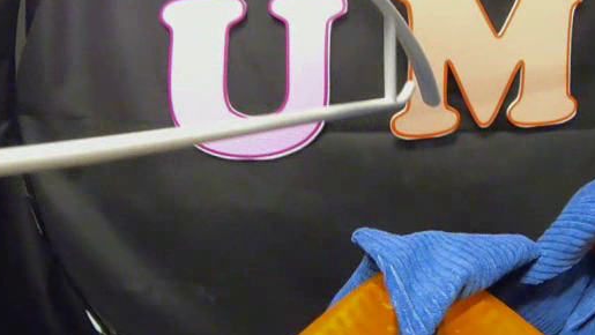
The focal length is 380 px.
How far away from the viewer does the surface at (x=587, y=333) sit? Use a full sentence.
Along the camera's viewing axis, the surface at (x=587, y=333) is 119 millimetres out.
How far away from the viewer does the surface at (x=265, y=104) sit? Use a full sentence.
Along the camera's viewing axis, the surface at (x=265, y=104) is 579 millimetres out.
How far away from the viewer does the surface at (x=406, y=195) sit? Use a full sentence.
Along the camera's viewing axis, the surface at (x=406, y=195) is 573 millimetres out.
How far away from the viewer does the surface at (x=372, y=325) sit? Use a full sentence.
Along the camera's viewing axis, the surface at (x=372, y=325) is 107 millimetres out.
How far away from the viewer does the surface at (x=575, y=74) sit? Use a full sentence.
Along the camera's viewing axis, the surface at (x=575, y=74) is 471 millimetres out.
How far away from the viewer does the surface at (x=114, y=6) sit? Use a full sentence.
Along the camera's viewing axis, the surface at (x=114, y=6) is 557 millimetres out.
